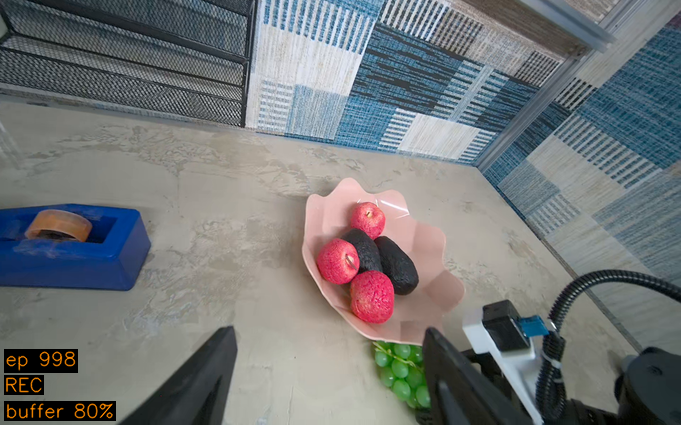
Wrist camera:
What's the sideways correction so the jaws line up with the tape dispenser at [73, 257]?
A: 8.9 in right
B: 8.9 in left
B
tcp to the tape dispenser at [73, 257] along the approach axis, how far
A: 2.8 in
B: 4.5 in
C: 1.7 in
B
